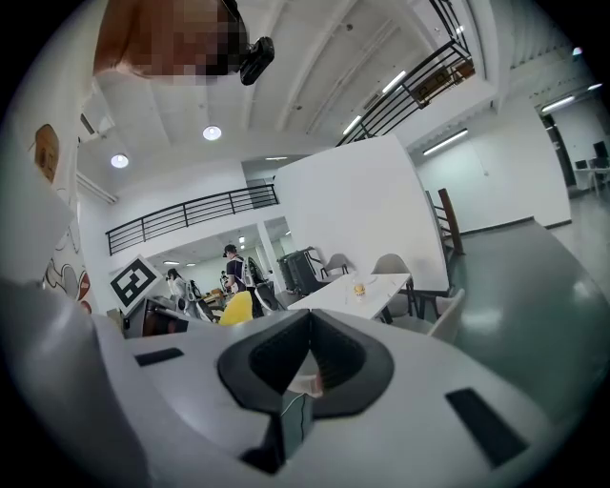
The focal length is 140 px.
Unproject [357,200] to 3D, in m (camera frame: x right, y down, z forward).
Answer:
(0.745, -0.602, 2.070)

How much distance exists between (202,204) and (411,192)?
5.09 metres

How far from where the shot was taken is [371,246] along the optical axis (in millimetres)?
2106

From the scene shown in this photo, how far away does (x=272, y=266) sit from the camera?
435.2 centimetres

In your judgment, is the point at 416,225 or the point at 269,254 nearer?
the point at 416,225

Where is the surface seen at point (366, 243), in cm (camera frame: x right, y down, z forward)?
(91.2, 4.9, 217.4)

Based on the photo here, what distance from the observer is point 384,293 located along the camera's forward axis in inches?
30.90

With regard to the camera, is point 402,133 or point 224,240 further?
point 224,240

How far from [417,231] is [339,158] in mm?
1567

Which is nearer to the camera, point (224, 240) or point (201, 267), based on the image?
point (224, 240)

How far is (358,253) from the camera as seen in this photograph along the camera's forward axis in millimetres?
2378

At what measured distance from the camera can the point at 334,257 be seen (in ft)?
9.08

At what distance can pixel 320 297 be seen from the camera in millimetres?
1105

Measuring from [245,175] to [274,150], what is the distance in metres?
1.86

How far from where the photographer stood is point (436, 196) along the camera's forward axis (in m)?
2.87

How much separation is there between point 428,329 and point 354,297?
0.53m

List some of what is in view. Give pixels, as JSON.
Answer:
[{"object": "yellow chair", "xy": [236, 307]}]

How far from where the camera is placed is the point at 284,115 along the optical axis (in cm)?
450.8
